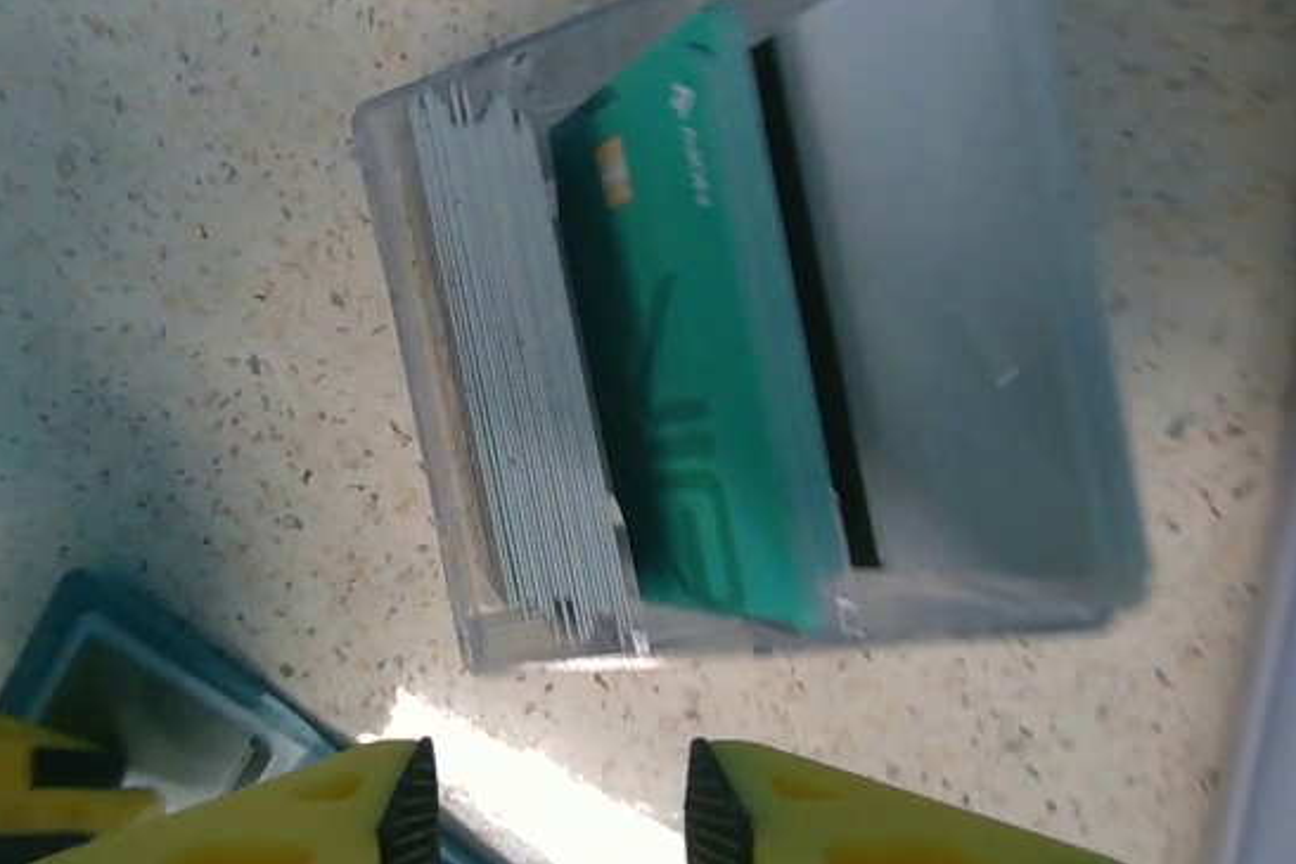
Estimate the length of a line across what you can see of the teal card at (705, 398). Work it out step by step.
Physical size ≈ 9.0 cm
Endpoints: (637, 59), (749, 618)
Size in the image = √((749 − 637)² + (618 − 59)²) = 570 px
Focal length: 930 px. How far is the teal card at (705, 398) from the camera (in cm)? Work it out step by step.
Depth = focal length × physical size / size in the image = 930 × 9.0 / 570 = 14.7 cm
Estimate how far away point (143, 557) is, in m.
0.23
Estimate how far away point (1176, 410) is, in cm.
17.4
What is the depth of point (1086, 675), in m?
0.18
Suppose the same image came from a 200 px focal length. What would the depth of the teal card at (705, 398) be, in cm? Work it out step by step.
Depth = focal length × physical size / size in the image = 200 × 9.0 / 570 = 3.2 cm
